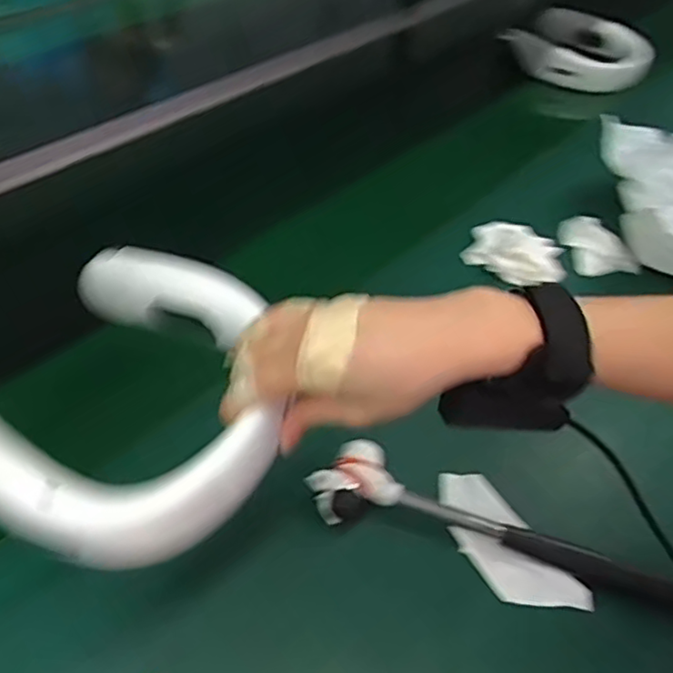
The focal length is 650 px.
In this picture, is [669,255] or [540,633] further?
[669,255]

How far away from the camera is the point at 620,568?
0.441m

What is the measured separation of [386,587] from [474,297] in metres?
0.219

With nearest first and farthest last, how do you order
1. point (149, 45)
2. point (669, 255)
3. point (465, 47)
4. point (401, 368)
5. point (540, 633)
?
point (401, 368) → point (540, 633) → point (669, 255) → point (465, 47) → point (149, 45)

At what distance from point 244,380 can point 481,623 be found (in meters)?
0.231

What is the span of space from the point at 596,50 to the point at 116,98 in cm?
124.0

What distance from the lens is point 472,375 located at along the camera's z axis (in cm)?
33.8

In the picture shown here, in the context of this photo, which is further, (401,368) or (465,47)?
(465,47)

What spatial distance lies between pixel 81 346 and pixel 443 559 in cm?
47.7

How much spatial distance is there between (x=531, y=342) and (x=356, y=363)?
0.088 m

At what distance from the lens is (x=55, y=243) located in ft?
2.316

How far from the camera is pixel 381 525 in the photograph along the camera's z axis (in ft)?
1.540

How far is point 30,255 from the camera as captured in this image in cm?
70.0

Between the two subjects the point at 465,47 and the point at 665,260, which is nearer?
the point at 665,260

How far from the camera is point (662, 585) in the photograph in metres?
0.434

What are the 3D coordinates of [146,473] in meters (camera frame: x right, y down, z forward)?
(-0.222, 0.160, 0.746)

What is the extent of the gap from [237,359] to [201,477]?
0.070 meters

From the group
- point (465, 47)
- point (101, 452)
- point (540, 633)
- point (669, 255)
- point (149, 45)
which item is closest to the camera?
point (540, 633)

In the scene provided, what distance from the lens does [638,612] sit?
0.433 metres

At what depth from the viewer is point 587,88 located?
39.37 inches

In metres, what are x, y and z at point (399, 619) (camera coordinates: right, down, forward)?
(0.041, 0.187, 0.427)

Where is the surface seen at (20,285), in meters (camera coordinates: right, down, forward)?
(-0.349, -0.057, 0.703)

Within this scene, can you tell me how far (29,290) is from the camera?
2.316ft
